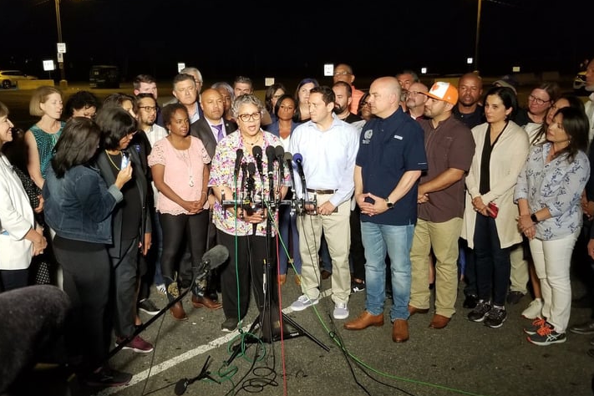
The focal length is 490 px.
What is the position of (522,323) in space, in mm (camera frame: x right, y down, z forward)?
(2196, 1222, 4756)

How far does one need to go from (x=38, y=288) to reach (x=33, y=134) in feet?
13.7

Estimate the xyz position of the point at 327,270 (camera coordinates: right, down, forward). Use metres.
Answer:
(0.38, 0.92, 6.28)

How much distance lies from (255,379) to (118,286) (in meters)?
1.44

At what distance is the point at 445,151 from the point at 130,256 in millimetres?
3069

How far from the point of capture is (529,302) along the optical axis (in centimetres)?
519

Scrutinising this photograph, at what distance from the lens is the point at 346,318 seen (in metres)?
5.00

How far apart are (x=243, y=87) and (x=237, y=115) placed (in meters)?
3.08

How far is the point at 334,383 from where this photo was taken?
3.87 metres

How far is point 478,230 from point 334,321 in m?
1.71

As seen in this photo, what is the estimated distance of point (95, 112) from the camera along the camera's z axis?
527cm

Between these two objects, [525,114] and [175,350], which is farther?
[525,114]

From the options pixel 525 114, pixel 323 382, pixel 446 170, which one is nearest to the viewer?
pixel 323 382

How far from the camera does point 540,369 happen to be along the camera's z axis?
3992mm

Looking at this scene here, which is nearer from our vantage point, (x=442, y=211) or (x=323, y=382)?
(x=323, y=382)

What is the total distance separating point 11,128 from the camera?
4201 mm

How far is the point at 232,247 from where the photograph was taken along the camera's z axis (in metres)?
4.59

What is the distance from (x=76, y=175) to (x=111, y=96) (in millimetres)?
1996

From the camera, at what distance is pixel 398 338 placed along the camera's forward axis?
14.7 ft

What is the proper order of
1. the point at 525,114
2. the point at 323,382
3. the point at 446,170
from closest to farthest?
the point at 323,382
the point at 446,170
the point at 525,114

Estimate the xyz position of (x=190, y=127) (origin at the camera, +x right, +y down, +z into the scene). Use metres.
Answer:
(-1.22, -0.81, 5.60)

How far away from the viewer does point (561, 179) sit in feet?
13.7

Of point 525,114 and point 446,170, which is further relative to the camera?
point 525,114
